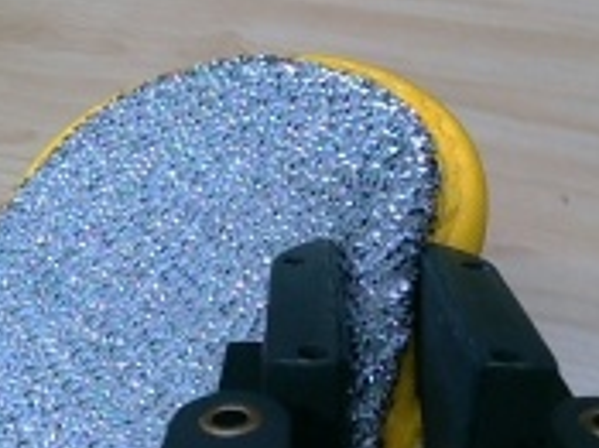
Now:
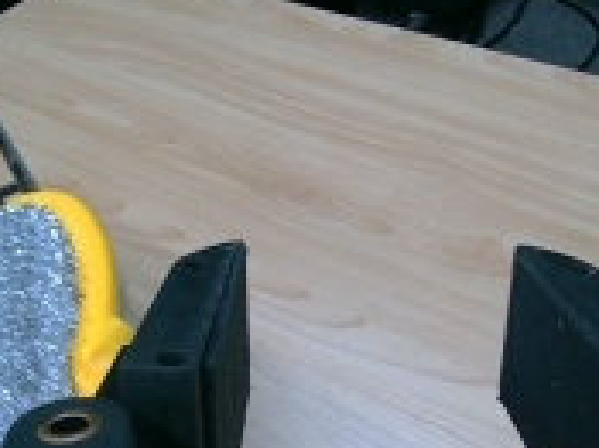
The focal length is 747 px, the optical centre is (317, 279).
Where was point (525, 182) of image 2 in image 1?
out of view
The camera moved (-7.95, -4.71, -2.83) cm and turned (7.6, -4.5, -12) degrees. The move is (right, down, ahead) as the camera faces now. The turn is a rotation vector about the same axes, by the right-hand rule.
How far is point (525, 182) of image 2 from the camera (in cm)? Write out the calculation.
In image 1: out of view, so can't triangulate
Depth by eye ≈ 39.5 cm
